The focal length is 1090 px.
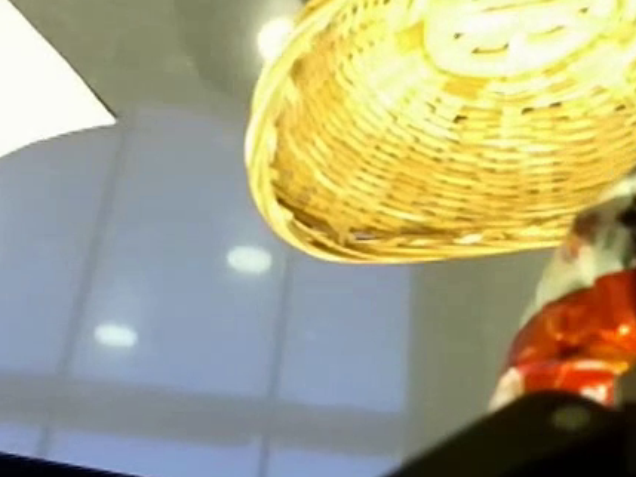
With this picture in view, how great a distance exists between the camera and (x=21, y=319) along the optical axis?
0.68m

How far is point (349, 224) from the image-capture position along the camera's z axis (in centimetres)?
48.9

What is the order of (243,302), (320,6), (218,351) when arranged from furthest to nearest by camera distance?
(218,351)
(243,302)
(320,6)

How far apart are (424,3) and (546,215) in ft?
0.37

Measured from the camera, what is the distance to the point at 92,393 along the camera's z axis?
0.76m

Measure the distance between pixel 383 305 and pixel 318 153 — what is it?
7.59 inches

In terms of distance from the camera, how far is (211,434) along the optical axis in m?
0.80

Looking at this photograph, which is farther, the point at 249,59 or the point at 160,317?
the point at 160,317

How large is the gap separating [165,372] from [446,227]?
293mm

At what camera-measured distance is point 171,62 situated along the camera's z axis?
49.3cm

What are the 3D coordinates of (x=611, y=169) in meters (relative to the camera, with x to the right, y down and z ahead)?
(0.129, -0.031, 0.468)

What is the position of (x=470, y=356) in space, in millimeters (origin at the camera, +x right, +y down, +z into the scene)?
(97, 75, 689)

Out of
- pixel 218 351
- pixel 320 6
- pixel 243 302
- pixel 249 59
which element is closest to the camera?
pixel 320 6

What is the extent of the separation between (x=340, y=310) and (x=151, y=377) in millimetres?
149

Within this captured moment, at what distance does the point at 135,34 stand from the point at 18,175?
123 millimetres

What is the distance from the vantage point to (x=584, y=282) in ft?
0.55

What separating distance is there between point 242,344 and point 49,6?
28.1 centimetres

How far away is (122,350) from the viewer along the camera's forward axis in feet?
2.33

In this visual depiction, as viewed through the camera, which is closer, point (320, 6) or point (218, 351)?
point (320, 6)

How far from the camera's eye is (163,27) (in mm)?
475

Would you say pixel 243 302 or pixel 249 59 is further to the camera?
pixel 243 302

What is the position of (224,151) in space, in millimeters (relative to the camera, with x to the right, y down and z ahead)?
(-43, -41, 539)

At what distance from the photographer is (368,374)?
0.72 meters
